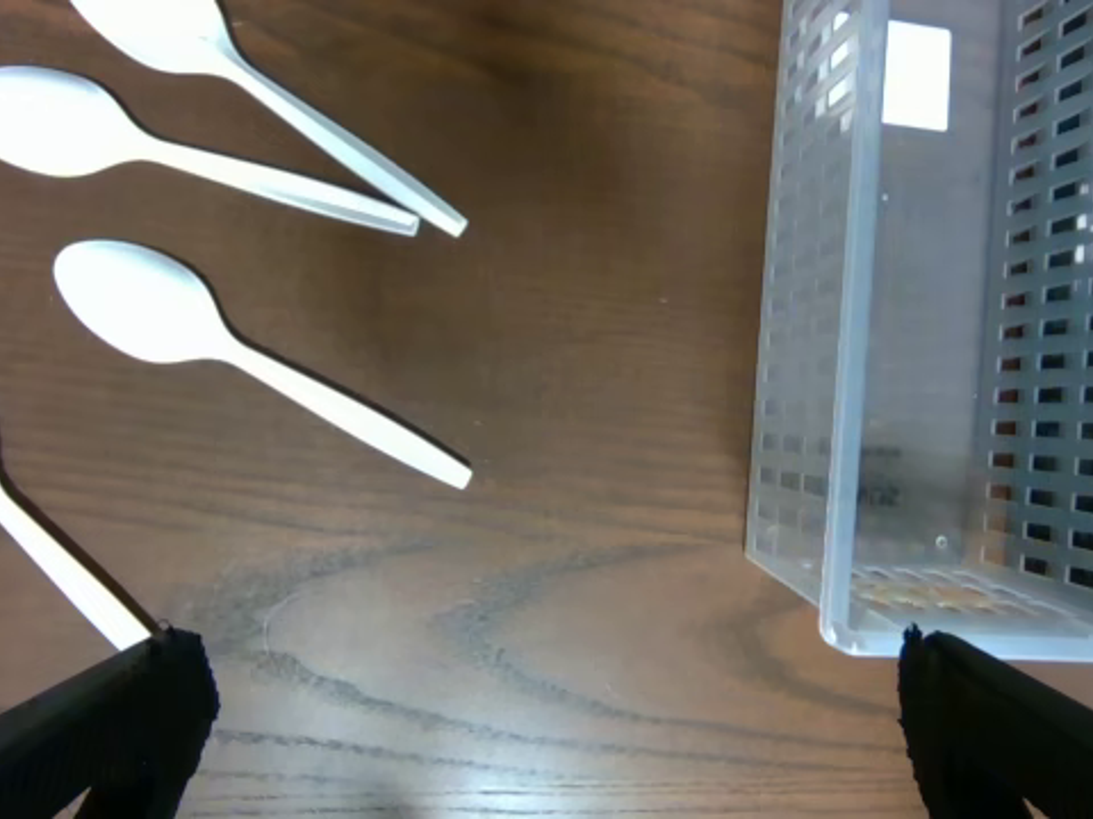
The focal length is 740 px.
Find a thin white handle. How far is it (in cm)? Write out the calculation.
Position in the image: (317, 396)
Opposite edges: (233, 351), (467, 479)
Size in pixels = sqrt((467 - 233)^2 + (479 - 351)^2) = 267 px
Real size: about 9.9 cm
Depth = focal length * real size / size in pixels = 740 * 9.9 / 267 = 27.4 cm
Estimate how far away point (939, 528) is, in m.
0.318
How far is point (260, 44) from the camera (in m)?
0.275
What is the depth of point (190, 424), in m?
0.271
